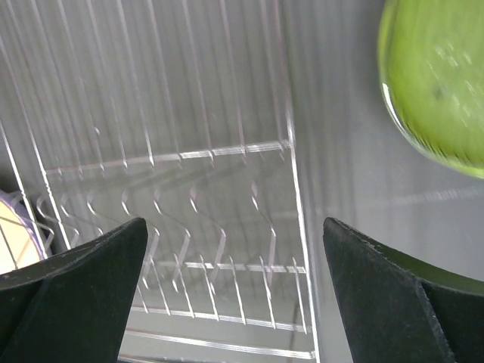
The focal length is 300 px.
the lime green plate near (x=431, y=41) distance (gripper tips)	15.2 centimetres.
the dish rack near (x=152, y=105) lateral displacement	8.2 centimetres to the left.
axial distance tip to the dish rack near (x=152, y=105)	16.0 centimetres.
